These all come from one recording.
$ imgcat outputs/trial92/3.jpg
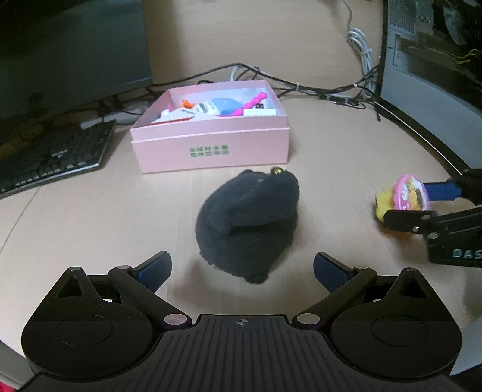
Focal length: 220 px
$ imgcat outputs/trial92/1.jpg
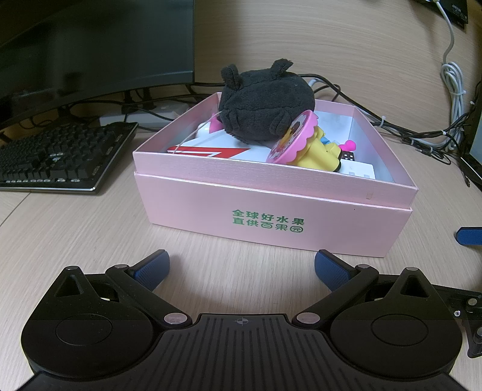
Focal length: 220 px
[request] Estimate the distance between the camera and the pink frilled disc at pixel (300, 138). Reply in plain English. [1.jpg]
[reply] The pink frilled disc at pixel (300, 138) lies at roughly 5.4in from the camera.
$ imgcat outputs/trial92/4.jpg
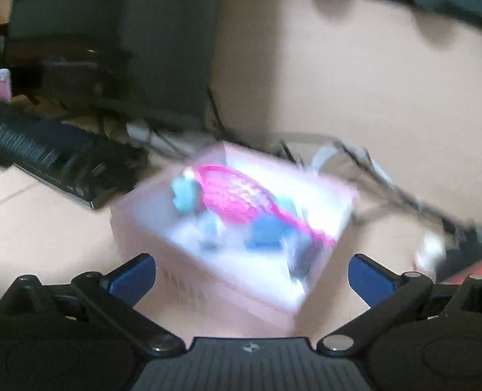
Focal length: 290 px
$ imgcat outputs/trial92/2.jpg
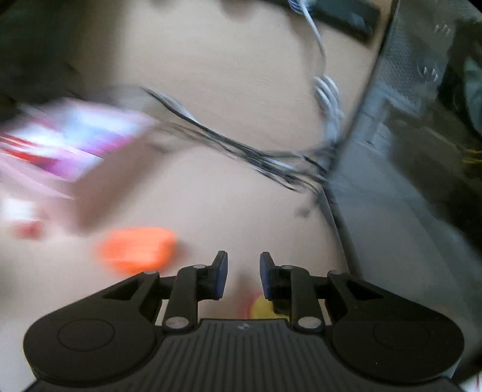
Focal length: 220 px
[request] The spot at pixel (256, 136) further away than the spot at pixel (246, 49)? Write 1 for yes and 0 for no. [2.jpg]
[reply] 1
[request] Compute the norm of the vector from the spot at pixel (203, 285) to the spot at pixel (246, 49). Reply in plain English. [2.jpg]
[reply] As the crow flies, the spot at pixel (203, 285) to the spot at pixel (246, 49) is 15.5in.
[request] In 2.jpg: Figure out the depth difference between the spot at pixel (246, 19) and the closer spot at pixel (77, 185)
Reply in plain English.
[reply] How much farther the spot at pixel (246, 19) is than the spot at pixel (77, 185) from the camera: 5.1in.
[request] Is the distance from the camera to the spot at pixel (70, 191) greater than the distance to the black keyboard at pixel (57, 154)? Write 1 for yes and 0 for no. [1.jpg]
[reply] 0
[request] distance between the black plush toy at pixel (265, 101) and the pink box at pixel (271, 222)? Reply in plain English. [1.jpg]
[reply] The pink box at pixel (271, 222) lies at a distance from the black plush toy at pixel (265, 101) of about 3.8in.
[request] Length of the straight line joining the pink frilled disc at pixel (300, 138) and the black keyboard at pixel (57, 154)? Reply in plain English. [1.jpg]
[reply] The segment joining the pink frilled disc at pixel (300, 138) and the black keyboard at pixel (57, 154) has a length of 13.0in.
